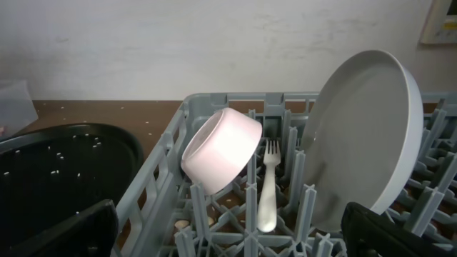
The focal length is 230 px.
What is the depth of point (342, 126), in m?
0.274
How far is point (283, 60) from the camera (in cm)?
57.0
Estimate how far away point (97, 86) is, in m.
0.667
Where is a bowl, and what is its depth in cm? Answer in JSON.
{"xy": [219, 149], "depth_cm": 25.3}
